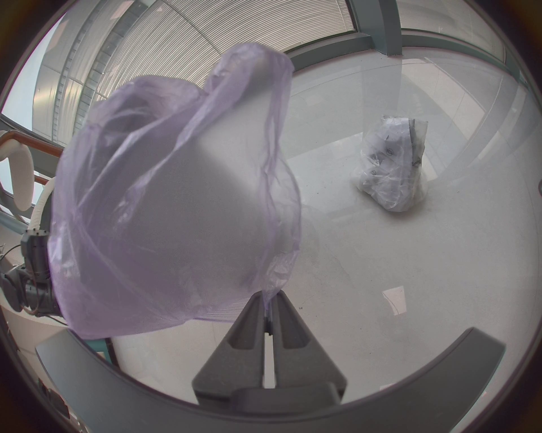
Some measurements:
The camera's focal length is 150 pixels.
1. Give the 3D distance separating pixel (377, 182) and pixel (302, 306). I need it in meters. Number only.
0.236
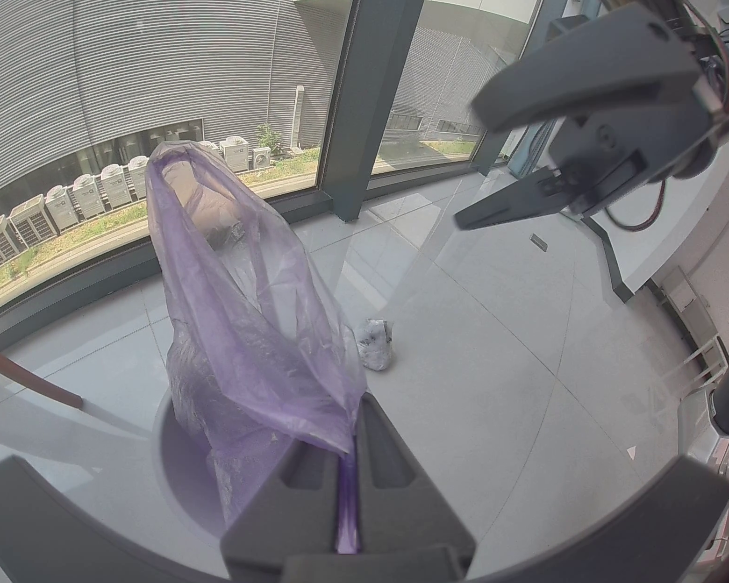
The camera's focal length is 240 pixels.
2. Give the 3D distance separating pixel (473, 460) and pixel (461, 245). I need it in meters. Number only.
0.742
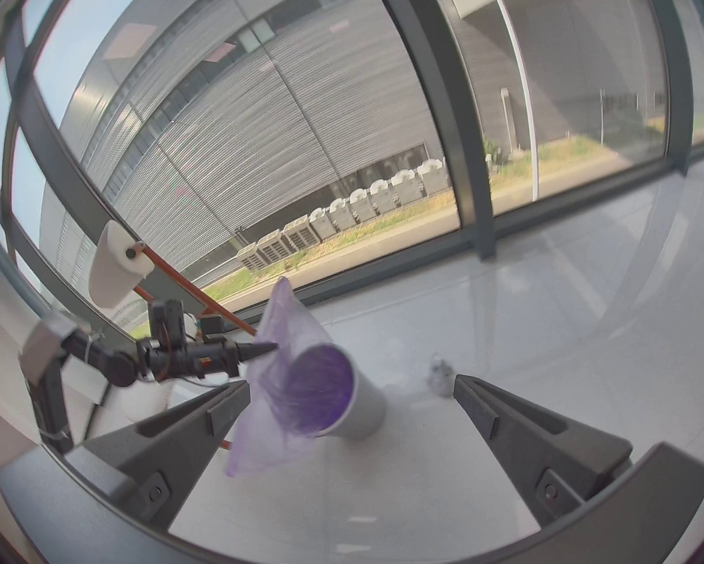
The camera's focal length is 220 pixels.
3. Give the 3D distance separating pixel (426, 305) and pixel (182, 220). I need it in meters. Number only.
1.085
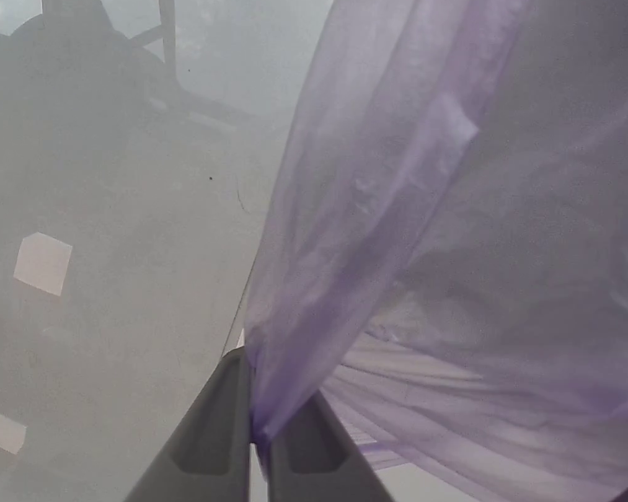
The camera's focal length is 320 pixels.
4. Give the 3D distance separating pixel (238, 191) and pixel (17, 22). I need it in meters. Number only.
0.262
